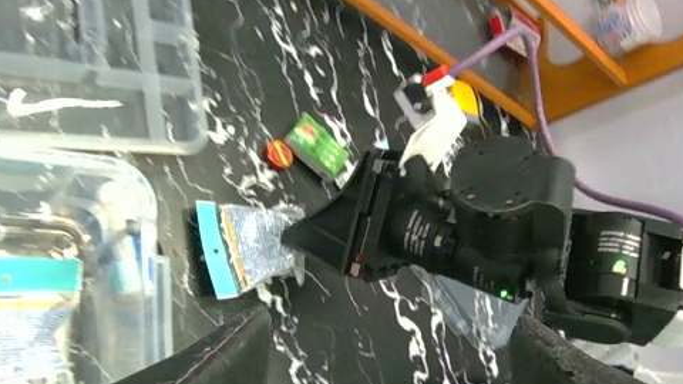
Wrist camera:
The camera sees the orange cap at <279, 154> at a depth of 49.9 centimetres.
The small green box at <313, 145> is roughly 3.7 centimetres across.
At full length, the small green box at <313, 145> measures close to 5.9 centimetres.
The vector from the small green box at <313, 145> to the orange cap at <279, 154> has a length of 3.2 centimetres.
